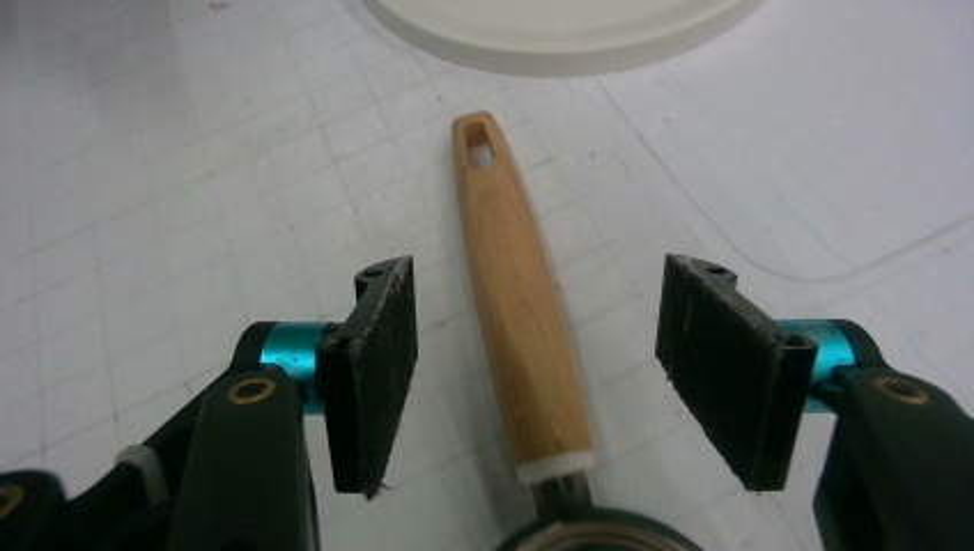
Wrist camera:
estimated width of the wooden handle at pixel x=518, y=308 (centimeters) ... 2.2
range to the wooden handle at pixel x=518, y=308 (centimeters) ... 13.7
